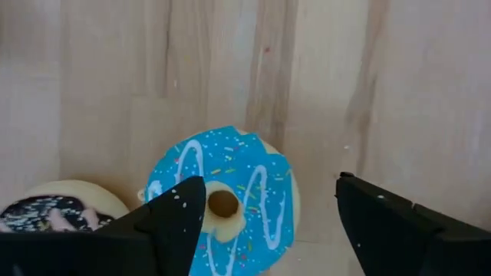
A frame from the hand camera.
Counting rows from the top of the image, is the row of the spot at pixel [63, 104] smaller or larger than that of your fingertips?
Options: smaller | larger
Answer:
smaller
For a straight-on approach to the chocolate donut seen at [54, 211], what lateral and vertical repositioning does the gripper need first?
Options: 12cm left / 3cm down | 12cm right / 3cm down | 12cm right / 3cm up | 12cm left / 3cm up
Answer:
12cm left / 3cm down
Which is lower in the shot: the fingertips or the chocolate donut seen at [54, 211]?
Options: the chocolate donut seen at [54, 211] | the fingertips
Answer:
the chocolate donut seen at [54, 211]
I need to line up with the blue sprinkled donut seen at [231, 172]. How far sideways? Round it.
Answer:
2cm left.
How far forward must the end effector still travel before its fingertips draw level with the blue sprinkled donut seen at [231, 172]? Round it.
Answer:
1cm.
